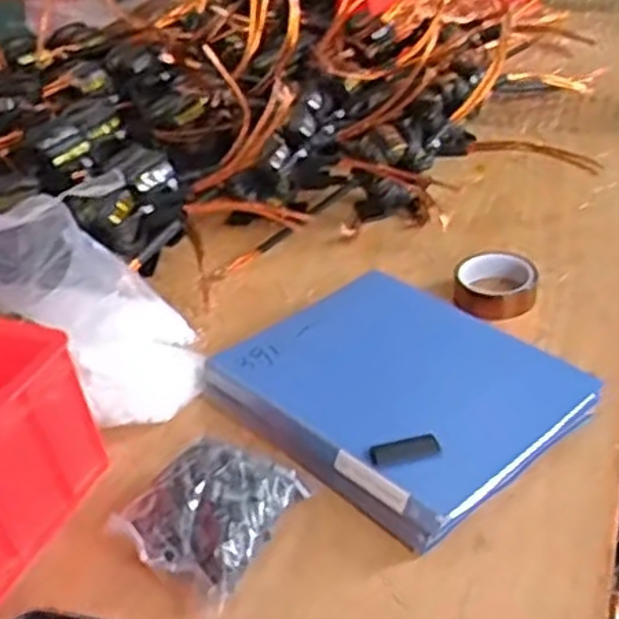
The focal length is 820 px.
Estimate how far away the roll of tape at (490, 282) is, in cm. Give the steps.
Opposite edges: (452, 288), (537, 287)
Actual span ≈ 9.6 cm
Span in pixels = √((537 − 452)² + (288 − 287)²) = 85 px
Depth = focal length × actual span ÷ span in pixels = 820 × 9.6 ÷ 85 = 92.6 cm
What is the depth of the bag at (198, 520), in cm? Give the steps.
Opposite edges: (254, 452), (158, 572)
Actual span ≈ 12.7 cm
Span in pixels = √((254 − 158)² + (572 − 452)²) = 154 px
Depth = focal length × actual span ÷ span in pixels = 820 × 12.7 ÷ 154 = 67.6 cm
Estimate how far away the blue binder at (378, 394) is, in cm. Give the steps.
Opposite edges: (204, 369), (600, 397)
Actual span ≈ 38.4 cm
Span in pixels = √((600 − 204)² + (397 − 369)²) = 397 px
Depth = focal length × actual span ÷ span in pixels = 820 × 38.4 ÷ 397 = 79.3 cm
